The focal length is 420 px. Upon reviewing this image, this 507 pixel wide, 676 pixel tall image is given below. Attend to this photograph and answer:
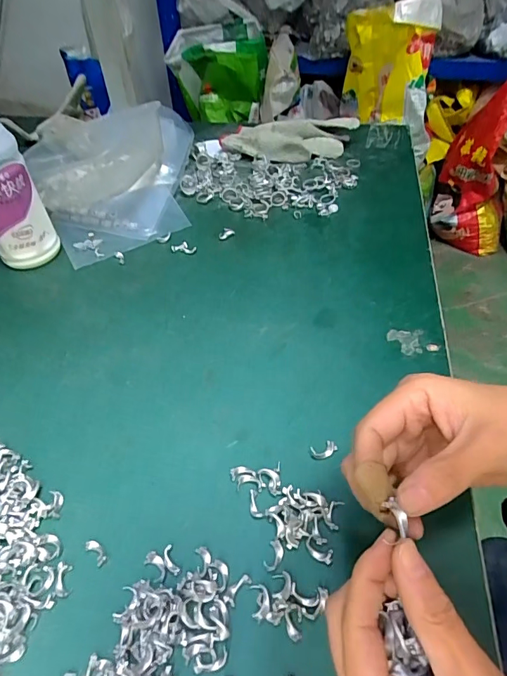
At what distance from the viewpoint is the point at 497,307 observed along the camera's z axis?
1.46 metres

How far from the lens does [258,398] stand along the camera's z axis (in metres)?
0.36

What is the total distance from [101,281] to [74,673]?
1.149 ft

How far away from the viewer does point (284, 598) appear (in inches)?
10.09

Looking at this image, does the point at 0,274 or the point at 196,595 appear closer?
the point at 196,595

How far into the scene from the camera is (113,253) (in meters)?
0.50

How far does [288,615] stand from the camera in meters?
0.26

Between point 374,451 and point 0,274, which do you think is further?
point 0,274

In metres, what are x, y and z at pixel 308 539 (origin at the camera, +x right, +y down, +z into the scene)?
(0.036, 0.134, 0.282)

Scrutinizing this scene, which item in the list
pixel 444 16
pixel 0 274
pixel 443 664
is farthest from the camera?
pixel 444 16

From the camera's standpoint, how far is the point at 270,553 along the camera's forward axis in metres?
0.28

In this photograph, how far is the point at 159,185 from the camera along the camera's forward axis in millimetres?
560

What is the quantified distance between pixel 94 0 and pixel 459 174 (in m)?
1.31

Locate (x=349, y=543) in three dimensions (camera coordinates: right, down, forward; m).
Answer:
(0.064, 0.136, 0.281)

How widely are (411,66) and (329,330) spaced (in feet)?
4.12

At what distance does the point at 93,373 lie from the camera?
0.39 m

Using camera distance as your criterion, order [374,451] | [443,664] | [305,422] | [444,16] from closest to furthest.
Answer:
[443,664] → [374,451] → [305,422] → [444,16]

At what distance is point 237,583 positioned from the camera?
0.27 metres

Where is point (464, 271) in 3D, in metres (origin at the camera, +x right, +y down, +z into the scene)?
(0.789, -0.248, 1.591)

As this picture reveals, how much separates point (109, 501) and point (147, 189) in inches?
15.70

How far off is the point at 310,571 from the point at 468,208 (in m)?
1.64

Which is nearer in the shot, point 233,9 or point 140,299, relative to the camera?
point 140,299

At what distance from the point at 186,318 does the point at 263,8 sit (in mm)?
1554
